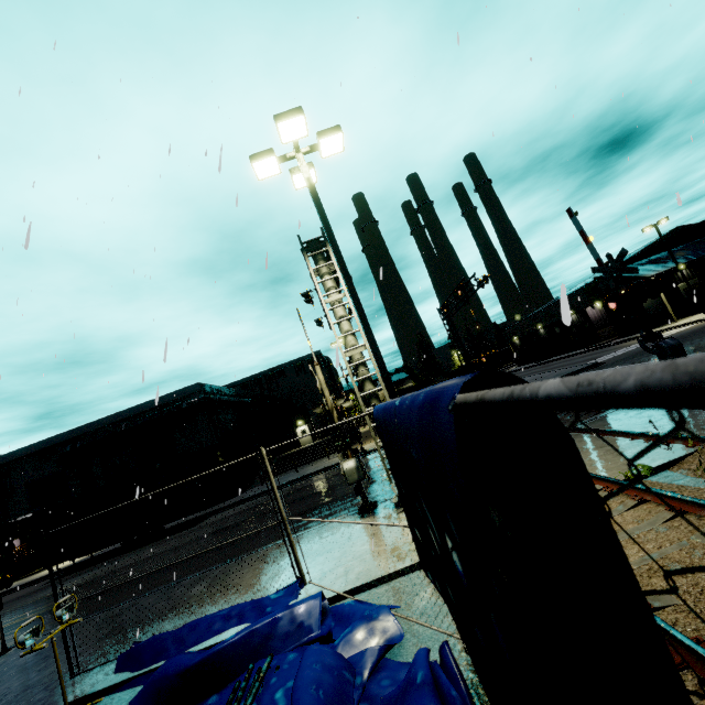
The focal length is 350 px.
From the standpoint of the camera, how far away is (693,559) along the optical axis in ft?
14.2

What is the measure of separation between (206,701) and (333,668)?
2.41 m

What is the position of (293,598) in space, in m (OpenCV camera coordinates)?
(-1.20, 5.02, 7.19)

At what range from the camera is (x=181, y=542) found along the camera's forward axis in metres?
20.2

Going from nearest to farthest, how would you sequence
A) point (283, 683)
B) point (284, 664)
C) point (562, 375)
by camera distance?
1. point (283, 683)
2. point (284, 664)
3. point (562, 375)

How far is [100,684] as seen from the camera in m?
6.73

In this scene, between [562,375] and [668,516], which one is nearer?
[668,516]

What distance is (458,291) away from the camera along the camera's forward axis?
77.6 ft

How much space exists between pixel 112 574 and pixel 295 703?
20423mm

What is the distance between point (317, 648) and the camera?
15.4 ft

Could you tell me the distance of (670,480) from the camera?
655cm

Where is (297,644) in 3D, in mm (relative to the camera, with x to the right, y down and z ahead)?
(-872, 4677, 5637)

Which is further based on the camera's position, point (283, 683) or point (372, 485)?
point (372, 485)

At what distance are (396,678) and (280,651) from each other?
2235 millimetres

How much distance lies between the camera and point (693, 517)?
5113 millimetres

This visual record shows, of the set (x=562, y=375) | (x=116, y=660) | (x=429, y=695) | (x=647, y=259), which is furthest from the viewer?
(x=647, y=259)

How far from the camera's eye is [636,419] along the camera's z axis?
10.4 metres

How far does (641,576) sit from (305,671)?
429 centimetres

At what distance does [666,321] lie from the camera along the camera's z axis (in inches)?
1667

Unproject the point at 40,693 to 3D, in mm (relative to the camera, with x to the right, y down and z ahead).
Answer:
(-6489, 7084, 7324)

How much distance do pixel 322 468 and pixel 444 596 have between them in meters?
25.1

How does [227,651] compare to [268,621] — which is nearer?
[227,651]

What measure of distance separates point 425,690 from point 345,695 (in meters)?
1.19
